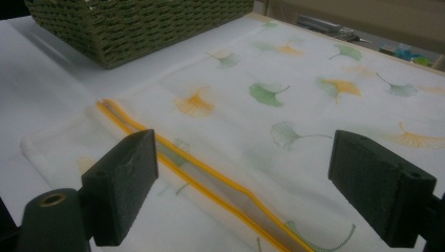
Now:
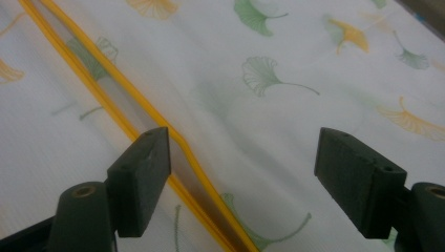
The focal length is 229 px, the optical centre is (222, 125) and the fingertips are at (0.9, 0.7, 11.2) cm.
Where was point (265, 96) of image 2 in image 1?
[292, 149]
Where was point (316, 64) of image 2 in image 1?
[323, 116]
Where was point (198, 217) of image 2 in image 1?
[274, 243]
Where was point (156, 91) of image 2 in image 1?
[219, 164]
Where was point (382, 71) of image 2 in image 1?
[378, 106]
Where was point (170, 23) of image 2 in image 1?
[212, 117]
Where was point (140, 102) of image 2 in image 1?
[211, 174]
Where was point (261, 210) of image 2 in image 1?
[317, 228]
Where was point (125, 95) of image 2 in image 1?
[200, 172]
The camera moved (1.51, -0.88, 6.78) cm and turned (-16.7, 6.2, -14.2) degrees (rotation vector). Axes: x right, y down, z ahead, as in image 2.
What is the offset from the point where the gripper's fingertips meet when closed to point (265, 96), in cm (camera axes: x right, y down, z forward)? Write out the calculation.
In image 1: (292, 149)
Lens distortion: small
With the camera's turn undone = (292, 149) rotated by (16.7, -6.2, 14.2) degrees = (266, 96)
Shift in x = 266 - 265 = 1 px, too small to triangulate
Depth ≈ 17.4 cm
Right of the camera = (x - centre x) * depth / focal length = (265 - 222) * 17.4 / 229 = 3.3 cm
Down from the camera = (y - centre y) * depth / focal length = (96 - 125) * 17.4 / 229 = -2.2 cm
From the fingertips = (right, down, depth) - fingertips = (3.3, -2.2, 17.4) - (0.9, 0.7, 11.2) = (2.4, -2.9, 6.2) cm
Between the fingers? no
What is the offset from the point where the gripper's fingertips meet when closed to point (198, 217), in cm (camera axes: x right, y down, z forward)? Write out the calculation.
In image 1: (274, 243)
Lens distortion: small
With the camera's turn undone = (274, 243) rotated by (16.7, -6.2, 14.2) degrees = (225, 172)
Shift in y = 172 - 217 = -45 px
Pixels from centre = 172 - 125 = 47 px
Depth = (focal length * move down - pixels from centre * move ahead) / shift = (229 * (-0.88) - 47 * 6.78) / (-45) = (-201.52 - 318.66) / (-45) = -520.18 / (-45) = 11.6 cm
Right of the camera = (x - centre x) * depth / focal length = (198 - 222) * 11.6 / 229 = -1.2 cm
Down from the camera = (y - centre y) * depth / focal length = (217 - 125) * 11.6 / 229 = 4.7 cm
From the fingertips = (right, down, depth) - fingertips = (-1.2, 4.7, 11.6) - (0.9, 0.7, 11.2) = (-2.1, 4.0, 0.4) cm
Between the fingers? no
